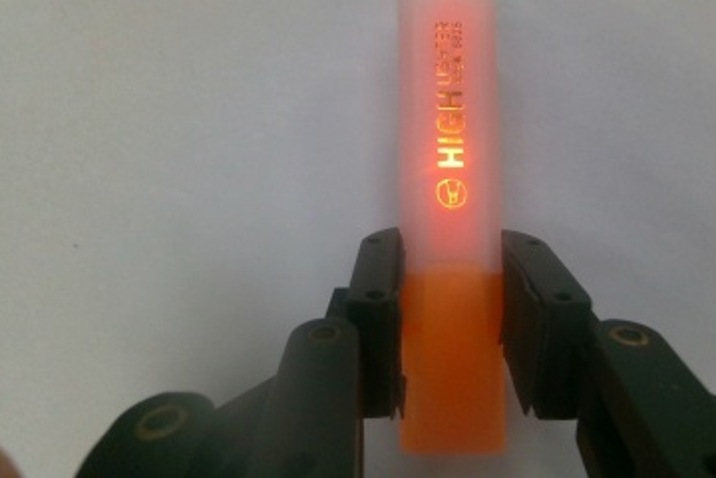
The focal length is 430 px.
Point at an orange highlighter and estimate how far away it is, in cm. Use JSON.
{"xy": [454, 409], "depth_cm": 8.1}
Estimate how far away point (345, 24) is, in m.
0.14
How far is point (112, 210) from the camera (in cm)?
12.9
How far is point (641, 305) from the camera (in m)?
0.12
